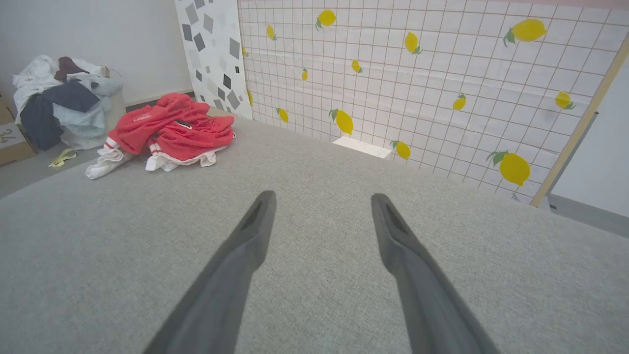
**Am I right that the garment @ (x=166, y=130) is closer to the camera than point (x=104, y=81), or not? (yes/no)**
yes

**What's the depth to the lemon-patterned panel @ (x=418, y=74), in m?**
0.750 metres

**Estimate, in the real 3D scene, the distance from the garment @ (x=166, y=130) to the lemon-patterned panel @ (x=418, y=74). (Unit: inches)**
28.2 inches

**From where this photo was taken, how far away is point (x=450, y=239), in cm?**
24.4 centimetres

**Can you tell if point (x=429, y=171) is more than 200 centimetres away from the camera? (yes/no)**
no

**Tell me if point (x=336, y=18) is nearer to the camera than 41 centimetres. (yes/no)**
no

